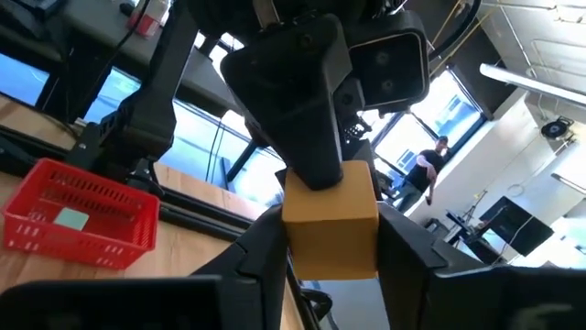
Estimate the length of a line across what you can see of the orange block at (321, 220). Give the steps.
True size ≈ 2.9 cm
Endpoints: (283, 220), (377, 220)
Apparent size = 377 - 283 = 94 px
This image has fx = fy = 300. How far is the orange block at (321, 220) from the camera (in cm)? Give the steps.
Distance = focal length * true size / apparent size = 300 * 2.9 / 94 = 9.3 cm
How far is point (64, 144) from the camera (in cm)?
50.7
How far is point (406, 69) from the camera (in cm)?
18.8
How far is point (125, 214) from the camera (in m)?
0.46
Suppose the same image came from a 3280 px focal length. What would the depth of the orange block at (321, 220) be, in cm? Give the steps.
Distance = focal length * true size / apparent size = 3280 * 2.9 / 94 = 101.2 cm
